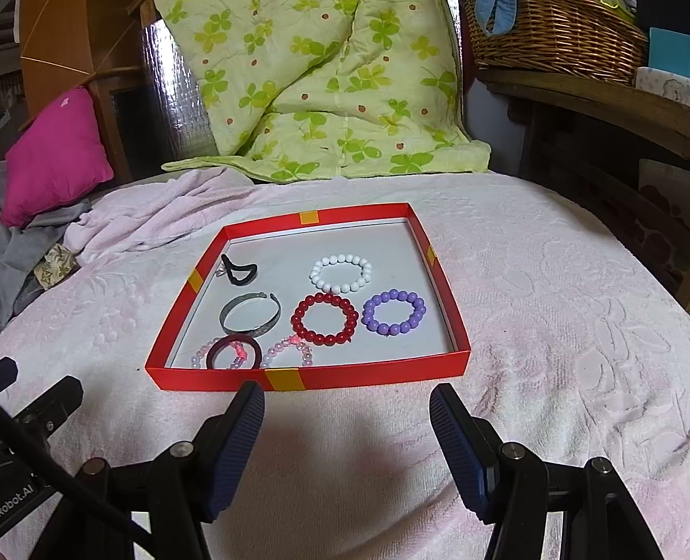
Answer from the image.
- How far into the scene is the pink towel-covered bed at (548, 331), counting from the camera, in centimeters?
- about 26.0 cm
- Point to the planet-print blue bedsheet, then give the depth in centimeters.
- not visible
